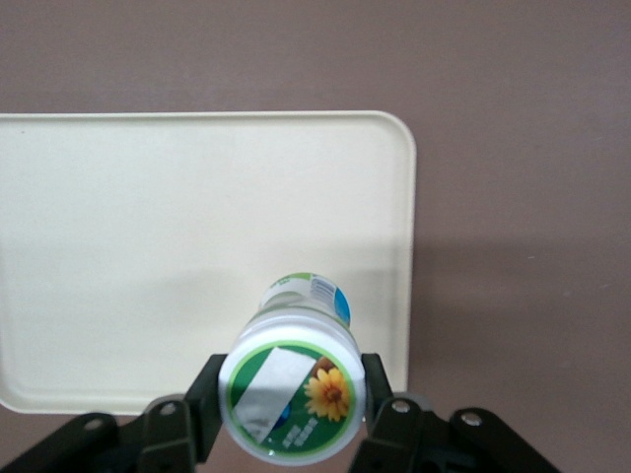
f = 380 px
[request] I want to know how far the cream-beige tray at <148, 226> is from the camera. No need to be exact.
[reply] Approximately 0.33 meters.
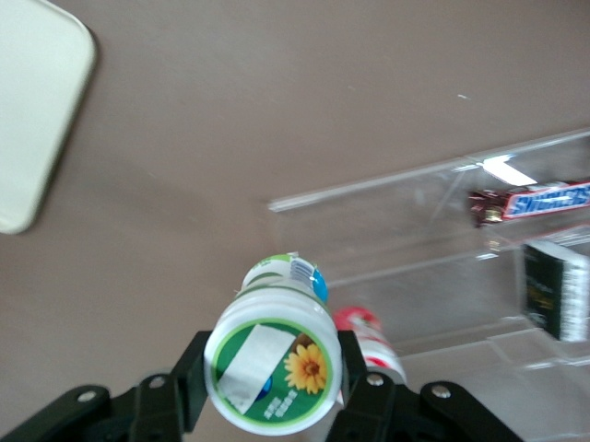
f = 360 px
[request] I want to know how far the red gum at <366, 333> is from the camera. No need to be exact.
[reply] Approximately 0.30 meters.
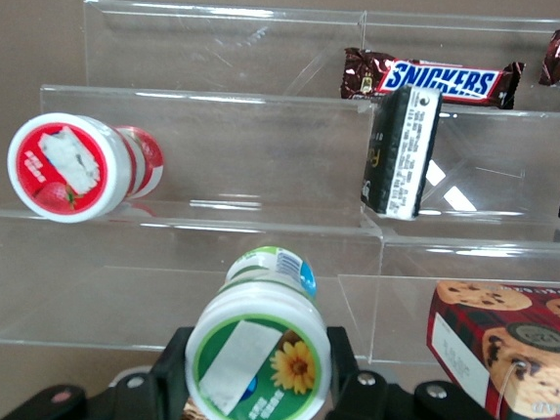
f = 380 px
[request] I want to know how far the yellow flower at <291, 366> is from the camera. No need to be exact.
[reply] Approximately 0.13 meters.
